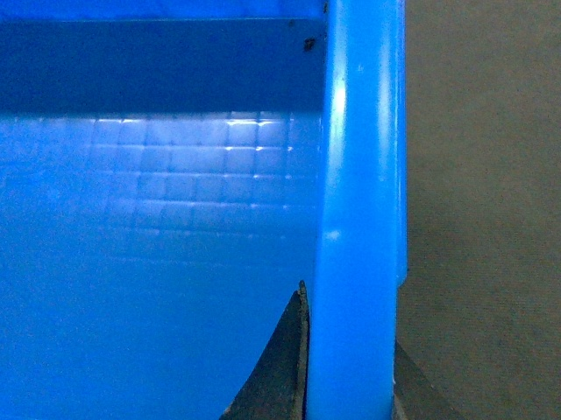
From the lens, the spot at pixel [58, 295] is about 24 cm away.
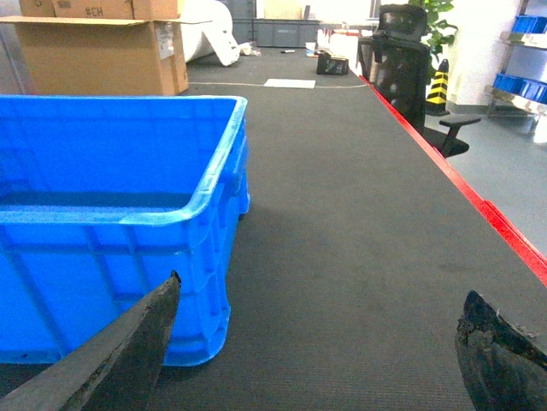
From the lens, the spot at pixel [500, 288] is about 42 cm away.
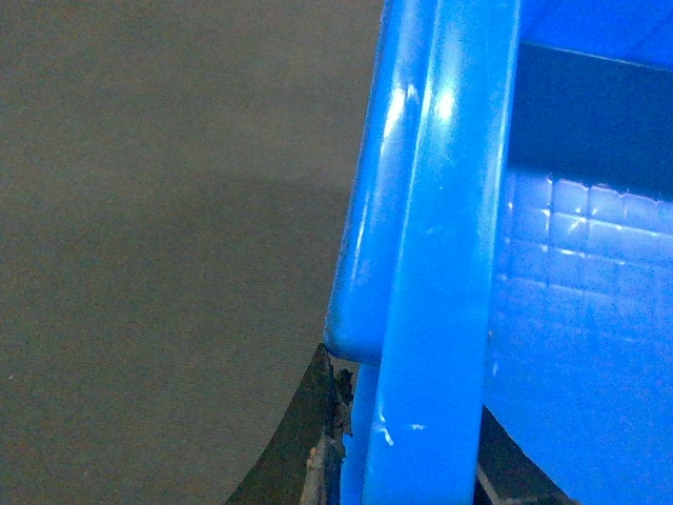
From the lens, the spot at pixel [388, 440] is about 6 cm away.
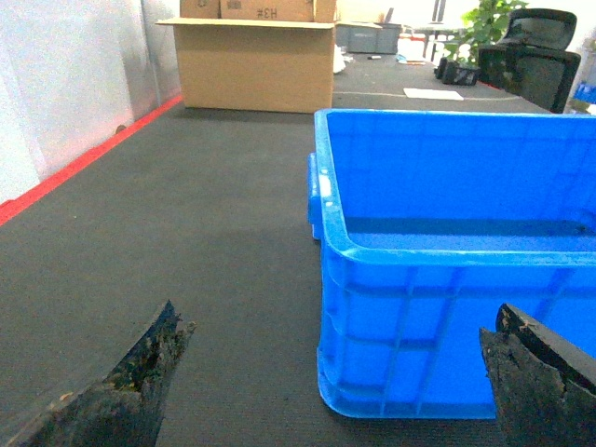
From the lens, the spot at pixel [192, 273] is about 47 cm away.
